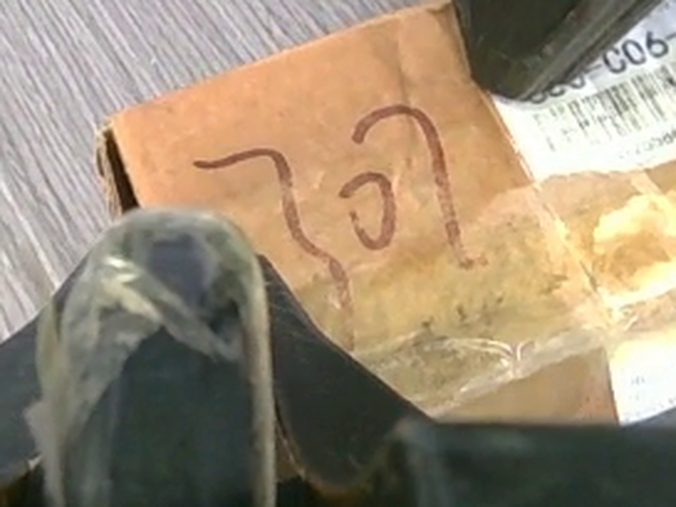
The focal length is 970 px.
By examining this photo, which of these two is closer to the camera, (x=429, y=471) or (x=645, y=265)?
(x=429, y=471)

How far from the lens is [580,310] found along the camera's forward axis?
174 millimetres

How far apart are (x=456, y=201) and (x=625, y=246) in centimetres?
2.9

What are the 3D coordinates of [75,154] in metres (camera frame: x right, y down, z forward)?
(-0.072, -0.027, 0.259)

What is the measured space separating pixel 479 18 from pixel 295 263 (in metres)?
0.055

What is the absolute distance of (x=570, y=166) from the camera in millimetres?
184

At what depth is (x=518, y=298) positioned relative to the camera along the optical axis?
173mm

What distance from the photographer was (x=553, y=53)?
165mm

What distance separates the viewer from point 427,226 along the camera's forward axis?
17.6 centimetres

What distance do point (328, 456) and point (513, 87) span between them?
0.393 ft

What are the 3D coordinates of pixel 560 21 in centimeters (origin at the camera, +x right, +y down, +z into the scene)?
(3.5, -3.7, 15.7)

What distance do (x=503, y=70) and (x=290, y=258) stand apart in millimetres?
52

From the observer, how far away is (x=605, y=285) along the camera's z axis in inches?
6.89

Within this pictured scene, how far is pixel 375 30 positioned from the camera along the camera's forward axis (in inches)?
7.51

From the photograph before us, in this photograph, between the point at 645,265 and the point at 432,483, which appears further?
the point at 645,265

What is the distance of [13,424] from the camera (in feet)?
0.262

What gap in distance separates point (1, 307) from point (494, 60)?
14.2cm

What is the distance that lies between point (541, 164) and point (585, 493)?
0.154 metres

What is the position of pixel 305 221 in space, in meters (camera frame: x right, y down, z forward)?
(-0.006, -0.006, 0.176)

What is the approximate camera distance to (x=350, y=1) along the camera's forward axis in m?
0.271
